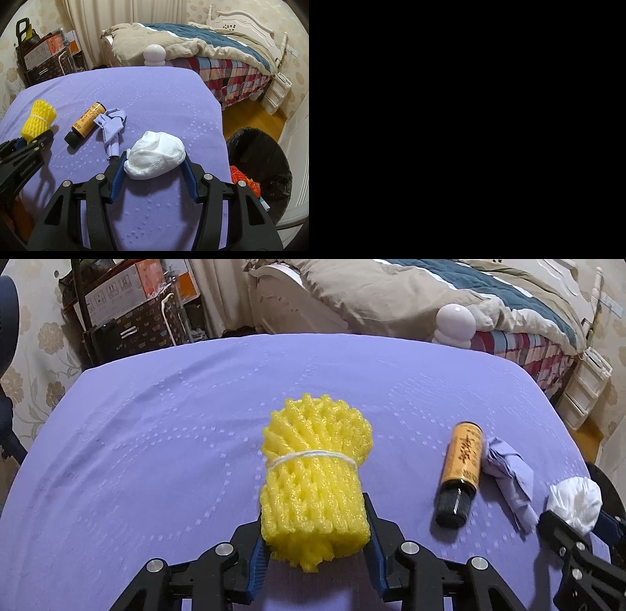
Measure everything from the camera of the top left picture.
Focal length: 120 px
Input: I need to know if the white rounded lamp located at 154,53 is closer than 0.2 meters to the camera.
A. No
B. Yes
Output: A
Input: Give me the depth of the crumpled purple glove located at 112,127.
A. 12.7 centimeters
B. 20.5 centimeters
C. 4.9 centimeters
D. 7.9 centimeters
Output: A
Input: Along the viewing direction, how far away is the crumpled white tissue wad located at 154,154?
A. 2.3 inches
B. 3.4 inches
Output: B
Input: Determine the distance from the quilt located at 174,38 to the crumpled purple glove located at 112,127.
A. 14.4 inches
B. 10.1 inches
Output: A
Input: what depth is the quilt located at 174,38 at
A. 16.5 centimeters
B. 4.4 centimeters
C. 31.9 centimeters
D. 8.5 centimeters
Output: C
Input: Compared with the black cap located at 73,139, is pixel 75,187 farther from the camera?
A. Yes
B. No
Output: B
